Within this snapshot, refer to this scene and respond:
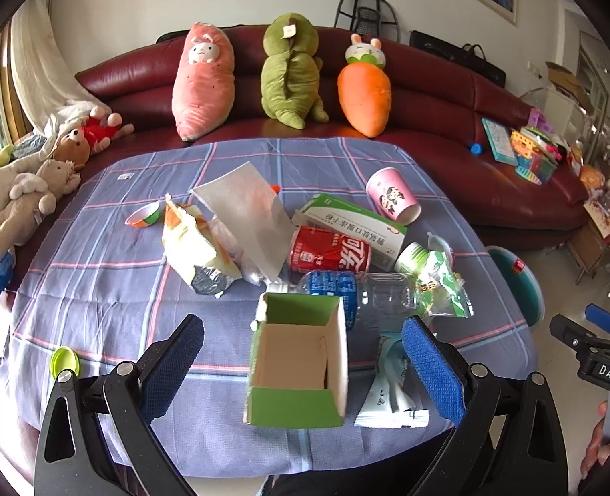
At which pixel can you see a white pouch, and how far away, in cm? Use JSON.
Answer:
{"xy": [392, 391], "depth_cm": 17.4}

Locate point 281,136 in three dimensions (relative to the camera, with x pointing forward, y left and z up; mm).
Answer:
(731, 75, 357)

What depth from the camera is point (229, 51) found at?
74.3cm

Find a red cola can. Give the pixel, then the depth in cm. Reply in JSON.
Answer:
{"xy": [328, 255], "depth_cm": 27.5}

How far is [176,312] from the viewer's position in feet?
0.838

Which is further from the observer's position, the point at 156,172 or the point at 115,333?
the point at 156,172

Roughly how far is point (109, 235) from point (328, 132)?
742mm

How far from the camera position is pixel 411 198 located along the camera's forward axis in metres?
0.361

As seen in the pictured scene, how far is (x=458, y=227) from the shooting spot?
1.344 ft

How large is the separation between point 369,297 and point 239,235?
0.488 ft

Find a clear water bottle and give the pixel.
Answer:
(360, 297)

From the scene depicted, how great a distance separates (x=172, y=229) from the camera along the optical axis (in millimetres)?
221

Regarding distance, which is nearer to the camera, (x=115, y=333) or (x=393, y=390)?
(x=393, y=390)

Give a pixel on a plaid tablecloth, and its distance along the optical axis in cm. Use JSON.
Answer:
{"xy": [108, 279], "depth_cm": 27.3}

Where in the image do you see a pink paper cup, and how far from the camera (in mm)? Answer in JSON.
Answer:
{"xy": [392, 197], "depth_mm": 370}

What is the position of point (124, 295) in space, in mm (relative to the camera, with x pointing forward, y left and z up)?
(260, 241, -63)

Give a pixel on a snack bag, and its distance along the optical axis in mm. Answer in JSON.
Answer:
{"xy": [192, 247], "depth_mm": 203}

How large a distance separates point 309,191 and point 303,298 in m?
0.293

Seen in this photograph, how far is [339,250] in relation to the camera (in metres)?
0.279

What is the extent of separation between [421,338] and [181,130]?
96.8 cm

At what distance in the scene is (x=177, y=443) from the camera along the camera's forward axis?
15.4 cm

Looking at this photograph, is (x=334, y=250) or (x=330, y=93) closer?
(x=334, y=250)

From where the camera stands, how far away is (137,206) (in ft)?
1.273
